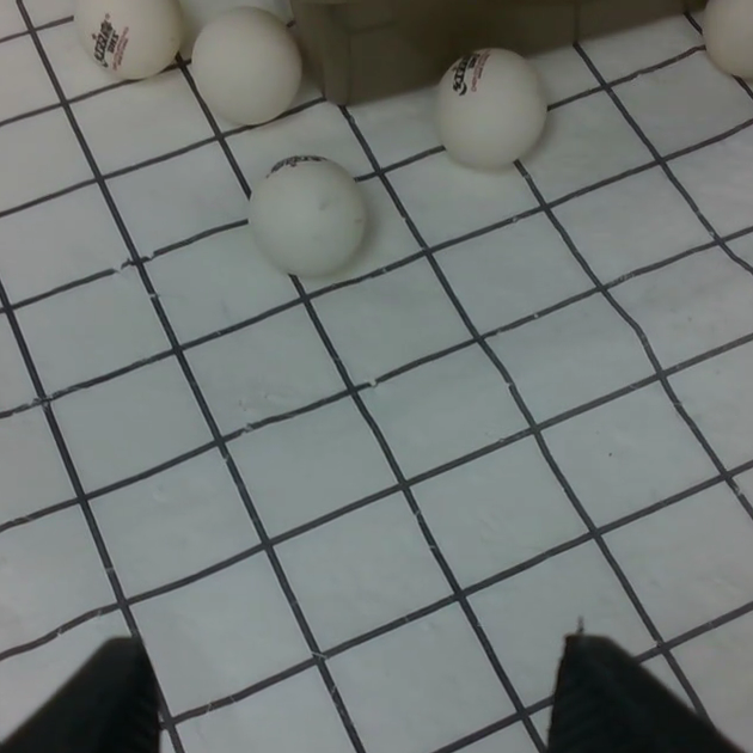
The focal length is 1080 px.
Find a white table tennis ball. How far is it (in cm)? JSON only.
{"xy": [305, 201], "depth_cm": 35.1}
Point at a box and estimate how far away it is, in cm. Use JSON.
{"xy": [379, 43], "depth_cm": 37.3}
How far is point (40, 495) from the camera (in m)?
0.35
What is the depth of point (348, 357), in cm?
36.8
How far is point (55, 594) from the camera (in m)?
0.33
